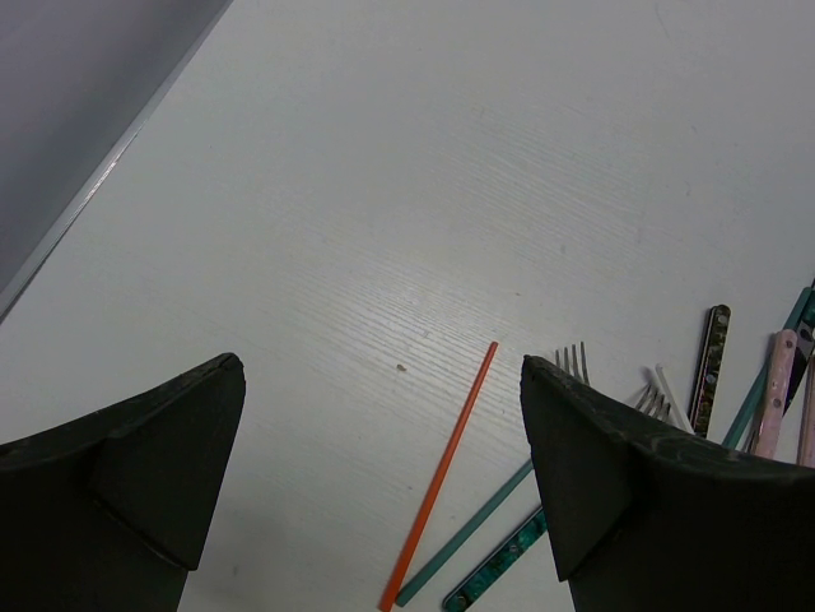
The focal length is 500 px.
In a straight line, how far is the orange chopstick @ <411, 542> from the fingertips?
about 21.6 cm
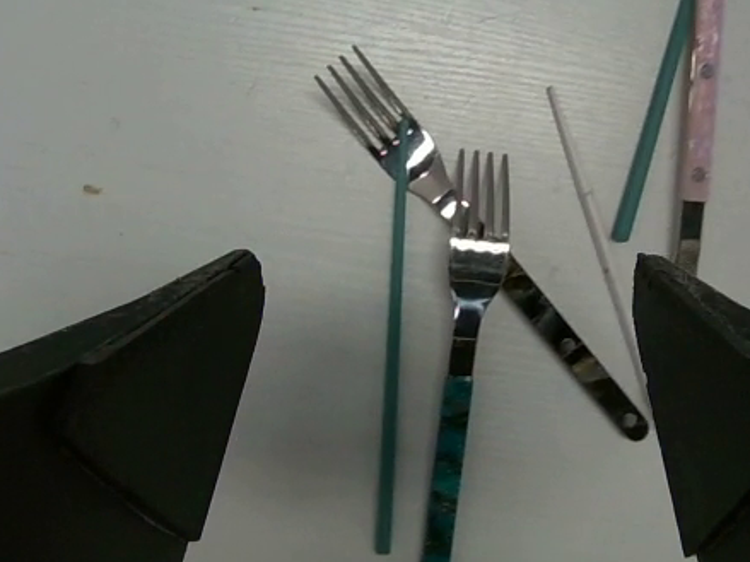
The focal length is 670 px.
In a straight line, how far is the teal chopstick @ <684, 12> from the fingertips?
about 21.2 cm
